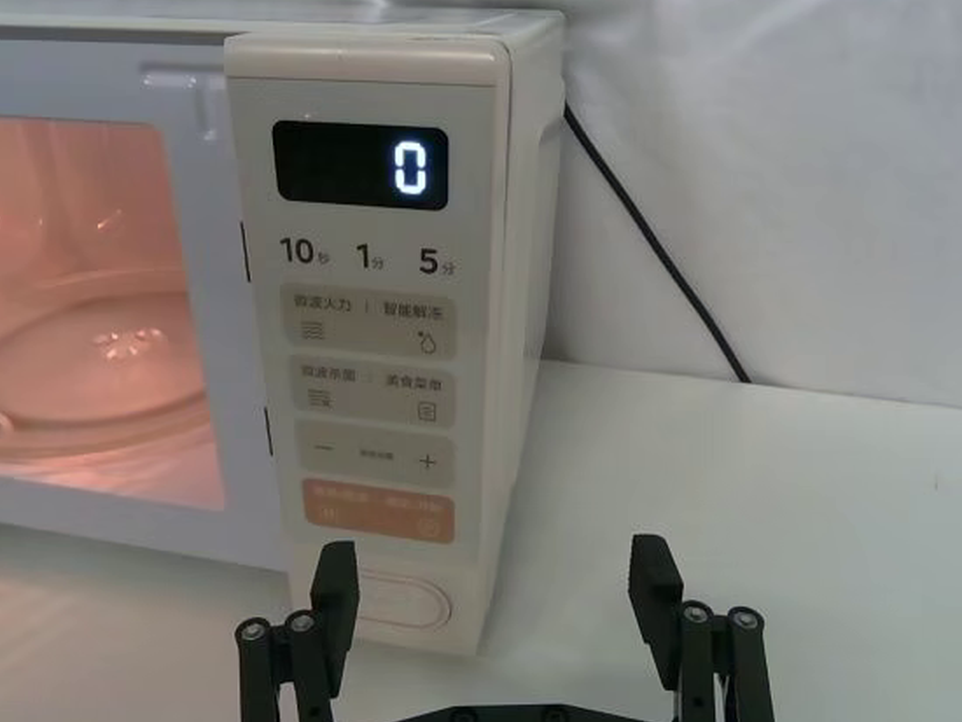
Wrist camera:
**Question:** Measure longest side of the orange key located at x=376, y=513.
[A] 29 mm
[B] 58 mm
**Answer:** [B] 58 mm

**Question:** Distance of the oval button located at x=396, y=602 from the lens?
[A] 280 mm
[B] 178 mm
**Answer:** [A] 280 mm

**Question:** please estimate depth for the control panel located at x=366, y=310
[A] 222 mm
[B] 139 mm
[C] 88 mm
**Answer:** [A] 222 mm

